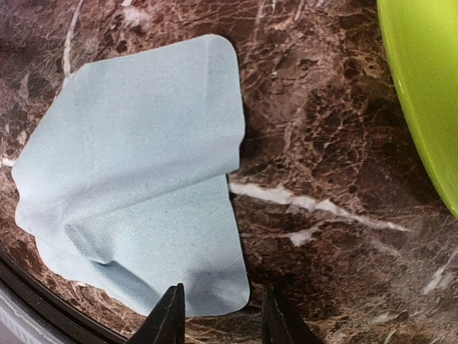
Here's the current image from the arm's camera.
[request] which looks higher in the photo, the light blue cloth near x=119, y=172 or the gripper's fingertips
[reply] the light blue cloth near x=119, y=172
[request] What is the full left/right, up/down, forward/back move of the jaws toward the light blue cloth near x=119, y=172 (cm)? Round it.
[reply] left by 4 cm / up by 5 cm / forward by 2 cm
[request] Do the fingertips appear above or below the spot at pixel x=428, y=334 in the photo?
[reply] above
